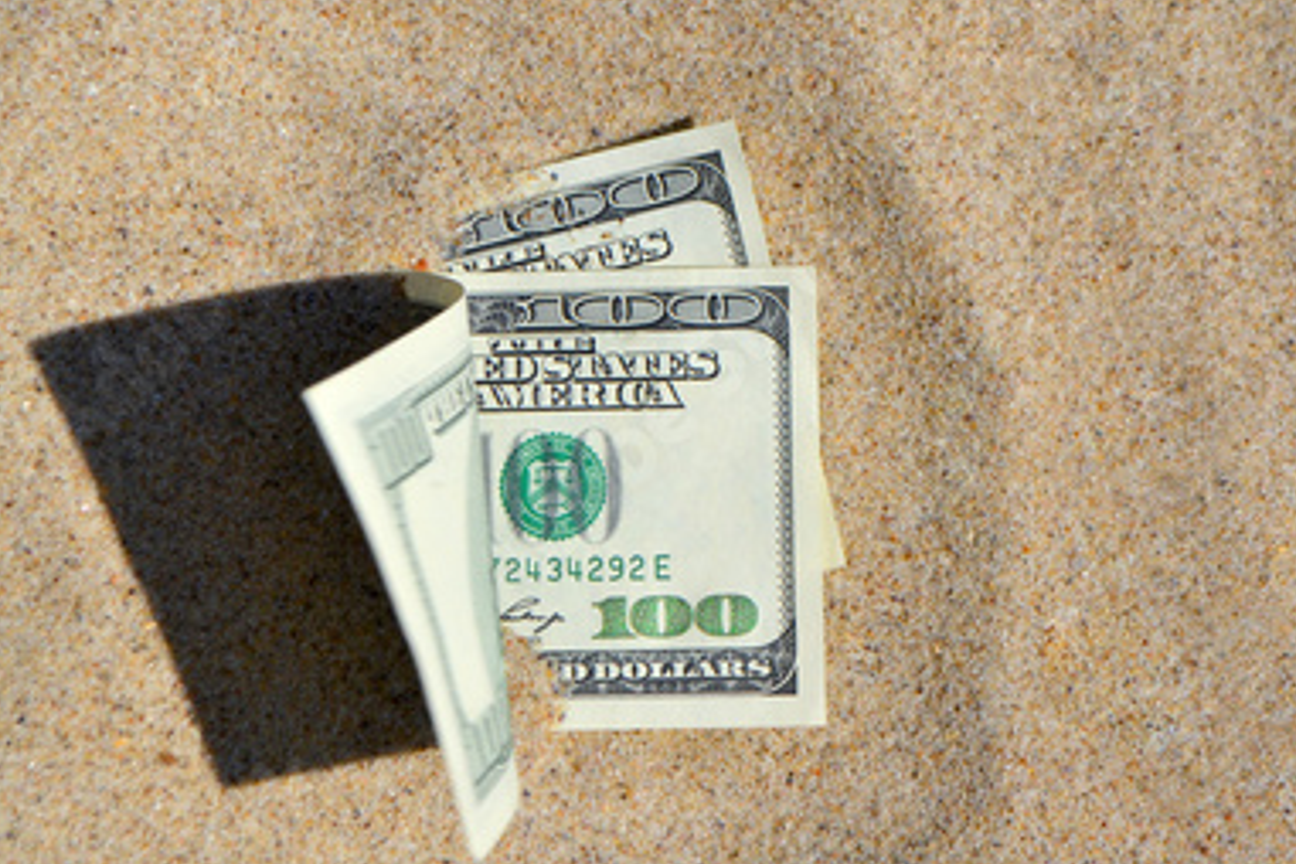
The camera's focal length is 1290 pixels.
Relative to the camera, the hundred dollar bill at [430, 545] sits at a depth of 0.168m.
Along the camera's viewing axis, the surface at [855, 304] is 0.187m out.
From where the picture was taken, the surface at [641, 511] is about 0.187m away.
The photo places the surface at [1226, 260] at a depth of 0.189m.
